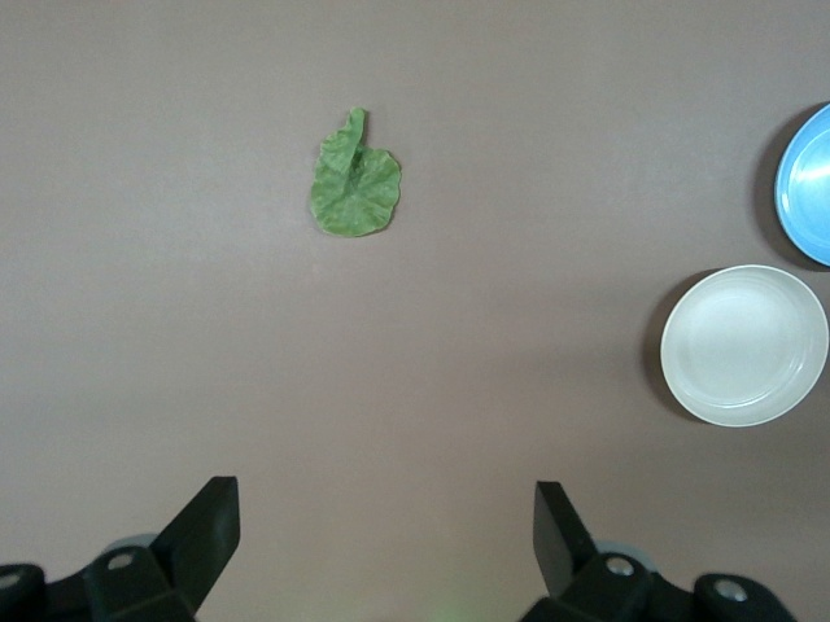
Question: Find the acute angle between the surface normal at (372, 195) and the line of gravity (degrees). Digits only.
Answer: 3

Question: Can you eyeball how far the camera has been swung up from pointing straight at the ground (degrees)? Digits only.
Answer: 8

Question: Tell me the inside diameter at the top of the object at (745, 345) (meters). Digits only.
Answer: 0.182

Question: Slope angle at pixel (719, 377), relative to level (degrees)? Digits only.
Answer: 2

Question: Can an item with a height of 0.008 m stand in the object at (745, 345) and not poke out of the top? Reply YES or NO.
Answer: YES

